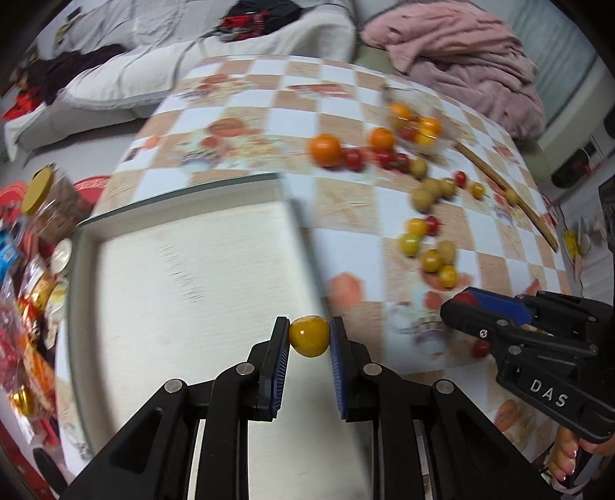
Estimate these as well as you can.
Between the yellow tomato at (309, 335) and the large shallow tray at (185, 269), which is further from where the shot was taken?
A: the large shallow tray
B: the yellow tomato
A
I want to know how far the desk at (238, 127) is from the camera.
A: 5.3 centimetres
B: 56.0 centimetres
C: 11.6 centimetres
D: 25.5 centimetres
D
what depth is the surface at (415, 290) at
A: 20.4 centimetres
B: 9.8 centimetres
A
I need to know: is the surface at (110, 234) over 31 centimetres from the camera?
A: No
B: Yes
A
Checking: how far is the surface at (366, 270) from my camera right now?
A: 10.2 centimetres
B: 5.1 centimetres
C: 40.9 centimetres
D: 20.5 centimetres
D
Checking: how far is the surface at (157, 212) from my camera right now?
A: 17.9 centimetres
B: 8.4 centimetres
A
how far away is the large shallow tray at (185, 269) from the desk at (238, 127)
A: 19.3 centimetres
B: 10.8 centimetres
A
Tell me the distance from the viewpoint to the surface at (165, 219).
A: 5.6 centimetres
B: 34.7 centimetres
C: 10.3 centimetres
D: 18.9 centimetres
D
